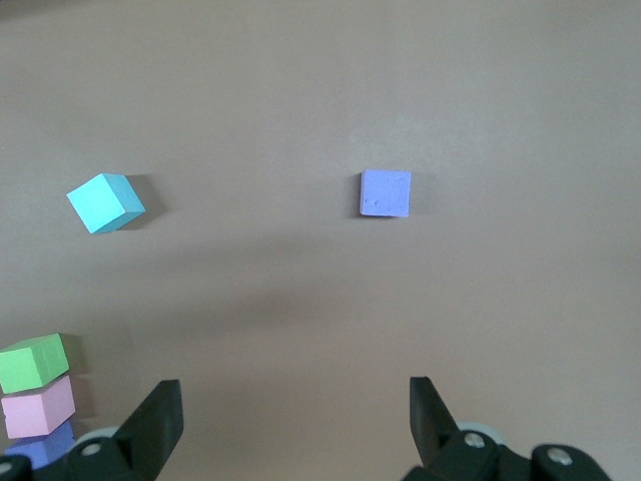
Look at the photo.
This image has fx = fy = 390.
(1) If image x increased to the left instead, would the x of the lilac cube at pixel [386, 192] minus the x of the green cube at pixel [33, 363] be negative or positive?
Solution: Negative
(2) Should the camera pan left to bring the green cube at pixel [33, 363] to the centre of the shot?
Solution: Yes
(3) Reading the image from right to left, which do you come to first, the cyan cube at pixel [105, 201] or the lilac cube at pixel [386, 192]?
Solution: The lilac cube
